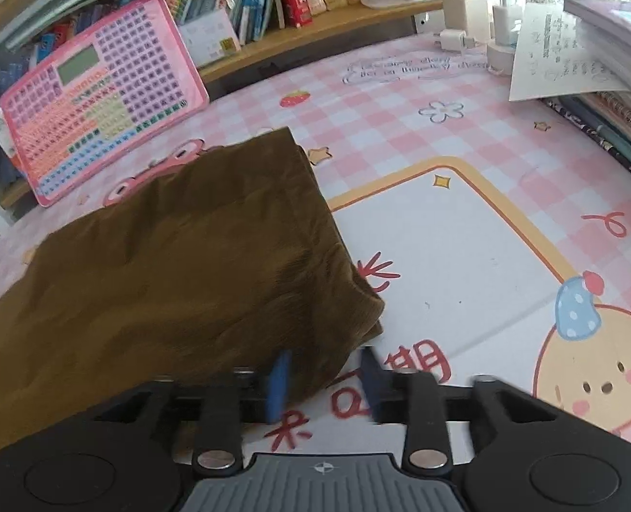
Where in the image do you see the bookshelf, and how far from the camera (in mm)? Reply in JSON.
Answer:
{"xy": [247, 6], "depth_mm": 462}

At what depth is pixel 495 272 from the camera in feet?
0.608

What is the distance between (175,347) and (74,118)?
43.7cm

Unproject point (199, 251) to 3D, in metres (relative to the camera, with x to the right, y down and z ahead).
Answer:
(-0.079, -0.004, 0.239)

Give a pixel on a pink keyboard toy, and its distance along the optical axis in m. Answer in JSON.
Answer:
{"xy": [96, 108], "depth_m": 0.420}

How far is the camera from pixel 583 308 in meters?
0.154

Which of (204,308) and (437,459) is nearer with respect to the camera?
(437,459)

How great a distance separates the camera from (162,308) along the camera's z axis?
0.699ft

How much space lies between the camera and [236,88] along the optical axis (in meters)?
0.495

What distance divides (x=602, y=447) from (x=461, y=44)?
478 millimetres

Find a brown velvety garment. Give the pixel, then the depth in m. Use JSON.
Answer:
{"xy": [164, 276], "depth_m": 0.237}

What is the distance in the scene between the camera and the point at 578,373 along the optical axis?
13.6 cm

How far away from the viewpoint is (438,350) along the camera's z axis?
0.551 ft

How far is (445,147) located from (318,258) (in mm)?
152

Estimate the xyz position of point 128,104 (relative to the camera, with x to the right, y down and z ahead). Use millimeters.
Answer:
(-266, -218, 431)

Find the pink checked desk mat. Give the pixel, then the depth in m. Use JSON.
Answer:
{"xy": [430, 247], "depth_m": 0.209}

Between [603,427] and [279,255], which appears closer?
[603,427]

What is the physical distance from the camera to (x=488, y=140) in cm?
26.0

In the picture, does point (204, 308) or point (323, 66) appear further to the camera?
point (323, 66)

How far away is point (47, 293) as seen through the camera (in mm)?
253

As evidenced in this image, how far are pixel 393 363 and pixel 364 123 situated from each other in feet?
0.755
